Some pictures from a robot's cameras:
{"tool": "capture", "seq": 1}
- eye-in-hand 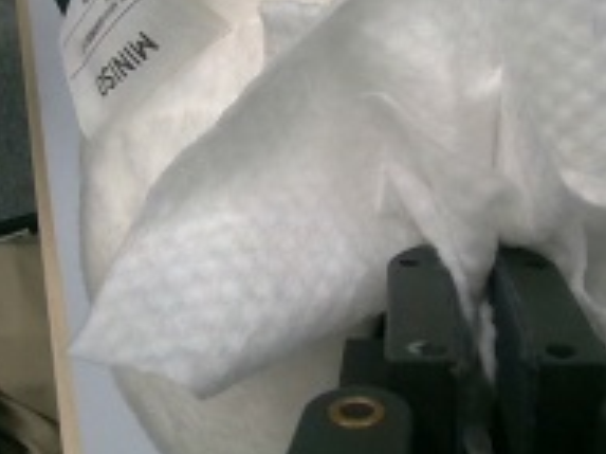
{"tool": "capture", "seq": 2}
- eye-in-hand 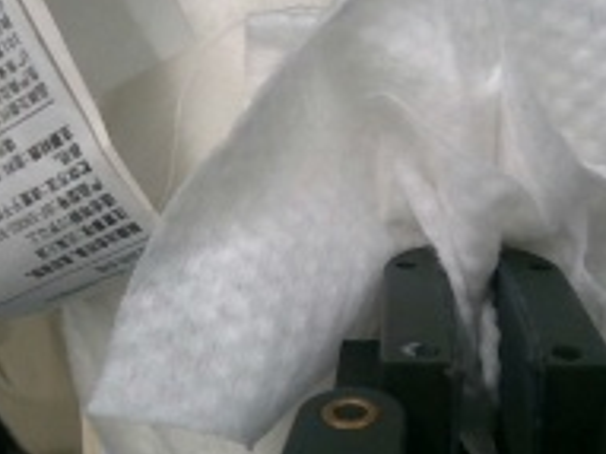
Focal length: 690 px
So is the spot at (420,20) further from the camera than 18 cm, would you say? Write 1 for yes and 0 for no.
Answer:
0
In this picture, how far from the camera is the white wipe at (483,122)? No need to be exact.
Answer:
roughly 10 cm
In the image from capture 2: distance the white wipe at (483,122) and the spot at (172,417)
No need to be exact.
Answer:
roughly 6 cm
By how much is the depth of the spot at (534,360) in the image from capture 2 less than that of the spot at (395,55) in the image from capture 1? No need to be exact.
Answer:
3 cm
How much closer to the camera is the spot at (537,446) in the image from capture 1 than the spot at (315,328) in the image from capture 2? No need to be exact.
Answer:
3 cm
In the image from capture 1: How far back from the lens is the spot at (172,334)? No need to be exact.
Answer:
roughly 10 cm
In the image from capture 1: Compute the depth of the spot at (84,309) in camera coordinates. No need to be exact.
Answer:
roughly 33 cm
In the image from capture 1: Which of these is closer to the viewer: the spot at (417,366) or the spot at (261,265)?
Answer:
the spot at (417,366)
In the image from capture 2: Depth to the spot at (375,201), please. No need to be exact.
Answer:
roughly 11 cm
